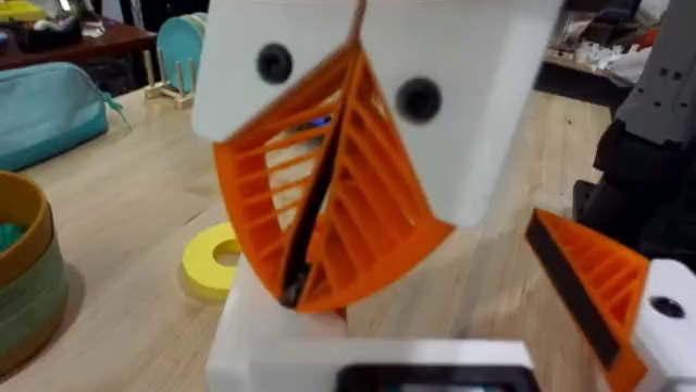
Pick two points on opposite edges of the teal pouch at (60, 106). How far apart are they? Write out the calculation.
True size: about 11.4 cm
Edge pixels: (60, 63), (60, 151)
Size in the image = 151 - 63 = 88 px
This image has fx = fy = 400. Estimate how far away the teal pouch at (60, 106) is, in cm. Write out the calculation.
Depth = focal length * true size / size in the image = 400 * 11.4 / 88 = 51.8 cm
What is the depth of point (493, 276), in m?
0.394
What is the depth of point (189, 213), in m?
0.432
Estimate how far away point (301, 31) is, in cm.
11.4
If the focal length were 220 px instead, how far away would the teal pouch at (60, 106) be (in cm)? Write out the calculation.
Depth = focal length * true size / size in the image = 220 * 11.4 / 88 = 28.5 cm
